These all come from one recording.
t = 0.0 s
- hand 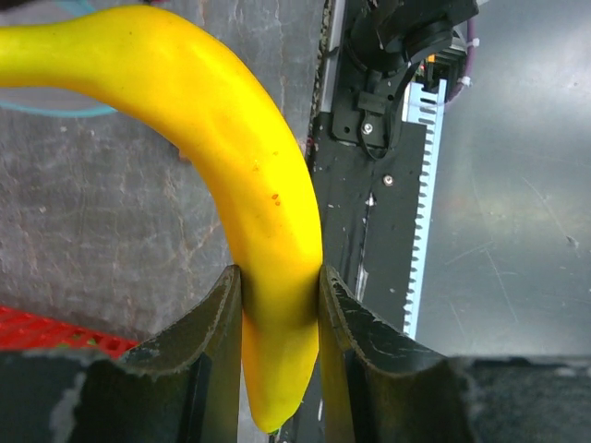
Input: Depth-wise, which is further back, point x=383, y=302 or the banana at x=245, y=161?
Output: point x=383, y=302
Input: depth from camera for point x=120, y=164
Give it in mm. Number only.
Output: 353
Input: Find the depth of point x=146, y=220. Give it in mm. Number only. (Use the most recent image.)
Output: 356
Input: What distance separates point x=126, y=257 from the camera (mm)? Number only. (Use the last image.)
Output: 352
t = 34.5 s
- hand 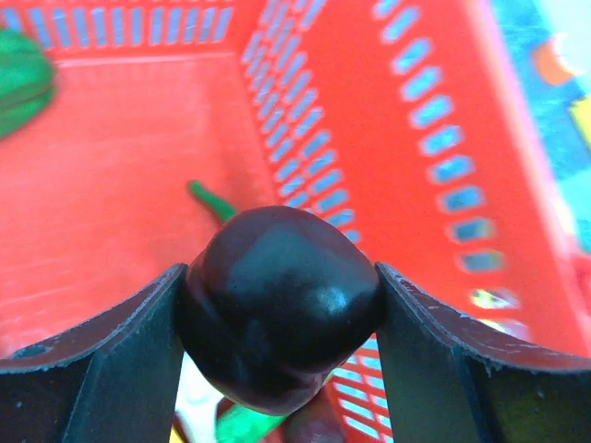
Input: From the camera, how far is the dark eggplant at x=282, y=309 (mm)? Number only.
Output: 103
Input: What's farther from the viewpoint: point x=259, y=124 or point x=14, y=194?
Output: point x=259, y=124
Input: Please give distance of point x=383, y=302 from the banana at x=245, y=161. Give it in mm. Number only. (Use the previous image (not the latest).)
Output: 314
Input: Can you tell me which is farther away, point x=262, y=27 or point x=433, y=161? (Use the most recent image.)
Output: point x=262, y=27
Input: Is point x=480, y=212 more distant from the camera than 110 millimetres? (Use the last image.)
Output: yep
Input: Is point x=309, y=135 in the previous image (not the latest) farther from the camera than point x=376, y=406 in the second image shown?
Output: yep
